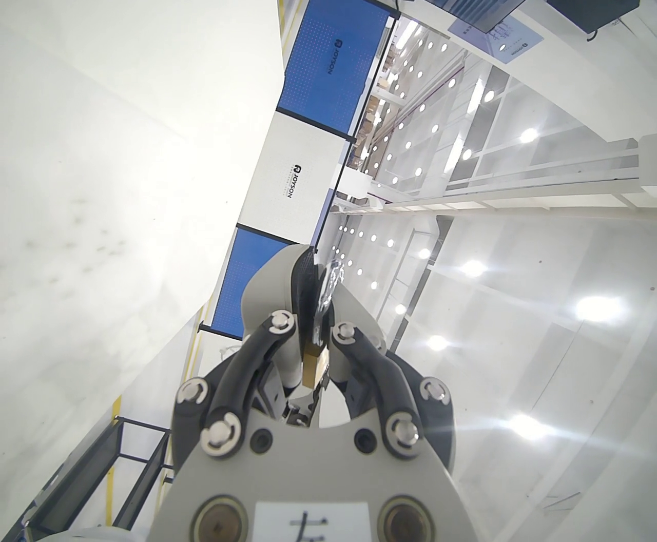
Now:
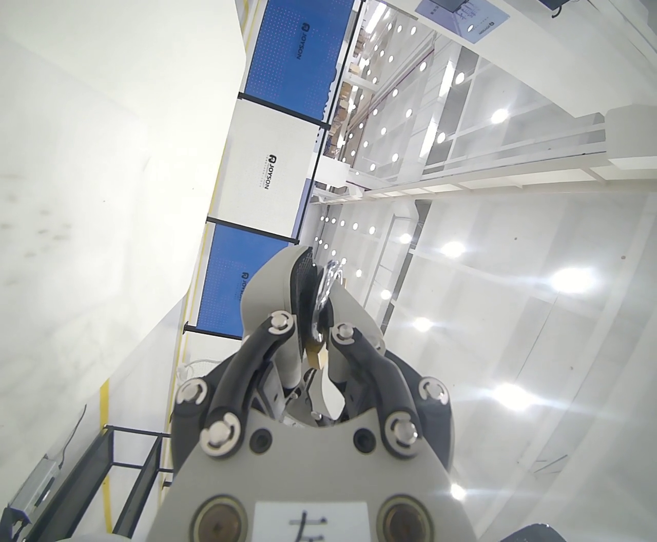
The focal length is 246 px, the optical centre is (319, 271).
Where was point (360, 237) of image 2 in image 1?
[377, 249]
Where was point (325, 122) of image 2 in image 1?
[351, 135]
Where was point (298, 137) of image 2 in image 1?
[323, 148]
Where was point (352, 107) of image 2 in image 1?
[378, 120]
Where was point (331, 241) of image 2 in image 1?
[348, 251]
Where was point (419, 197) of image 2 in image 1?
[441, 213]
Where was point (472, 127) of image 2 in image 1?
[500, 145]
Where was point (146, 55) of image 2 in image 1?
[201, 85]
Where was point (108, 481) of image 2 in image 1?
[112, 473]
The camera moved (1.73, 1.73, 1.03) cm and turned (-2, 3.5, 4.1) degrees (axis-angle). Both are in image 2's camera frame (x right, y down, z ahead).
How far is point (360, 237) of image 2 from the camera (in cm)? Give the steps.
In image 1: (377, 249)
Lens distortion: small
Without the rotation = (377, 249) rotated by (2, -3.5, -4.1) degrees = (360, 237)
Parallax in x = 360 - 360 = 0 px, too small to triangulate
Depth ≈ 1006.9 cm
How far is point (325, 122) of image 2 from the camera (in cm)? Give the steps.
In image 1: (351, 135)
Lens distortion: small
Without the rotation = (351, 135) rotated by (2, -3.5, -4.1) degrees = (326, 123)
Parallax in x = 326 - 325 = 1 px, too small to triangulate
Depth ≈ 294.2 cm
